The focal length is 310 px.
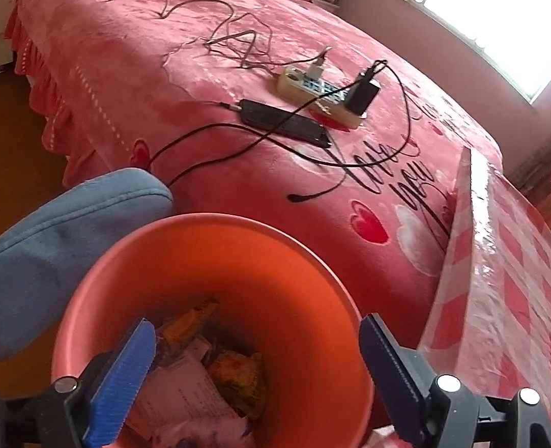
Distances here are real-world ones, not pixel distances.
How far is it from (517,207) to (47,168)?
1165 mm

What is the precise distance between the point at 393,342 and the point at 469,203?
0.32 meters

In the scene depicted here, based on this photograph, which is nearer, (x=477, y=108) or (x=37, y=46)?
(x=37, y=46)

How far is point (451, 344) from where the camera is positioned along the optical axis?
0.18 metres

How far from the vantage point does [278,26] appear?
0.84 meters

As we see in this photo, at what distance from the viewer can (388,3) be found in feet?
7.04

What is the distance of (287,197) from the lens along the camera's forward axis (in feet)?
1.08

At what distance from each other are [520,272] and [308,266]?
25.8 centimetres

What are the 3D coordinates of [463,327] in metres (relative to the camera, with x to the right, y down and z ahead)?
(0.134, 0.070, 0.183)

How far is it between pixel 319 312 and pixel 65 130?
608mm

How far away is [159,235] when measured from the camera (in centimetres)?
20.6

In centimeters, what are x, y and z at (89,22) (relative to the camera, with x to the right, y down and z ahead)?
(-39.1, -44.5, 48.1)

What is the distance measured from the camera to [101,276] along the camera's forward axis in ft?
0.55

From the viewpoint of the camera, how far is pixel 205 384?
266mm

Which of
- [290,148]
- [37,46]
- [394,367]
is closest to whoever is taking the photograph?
[394,367]

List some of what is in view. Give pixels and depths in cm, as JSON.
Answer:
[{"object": "blue cushion", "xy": [58, 257], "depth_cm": 20.8}, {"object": "desk", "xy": [516, 273], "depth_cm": 26.4}, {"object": "pale pink packet", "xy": [200, 436], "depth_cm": 22.7}, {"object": "power strip", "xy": [293, 84], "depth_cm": 50.4}, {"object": "orange bin", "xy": [210, 262], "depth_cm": 25.8}, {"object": "black phone", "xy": [284, 122], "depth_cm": 42.6}]

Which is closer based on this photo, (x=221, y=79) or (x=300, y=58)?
(x=221, y=79)

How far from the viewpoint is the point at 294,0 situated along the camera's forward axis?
4.986 ft
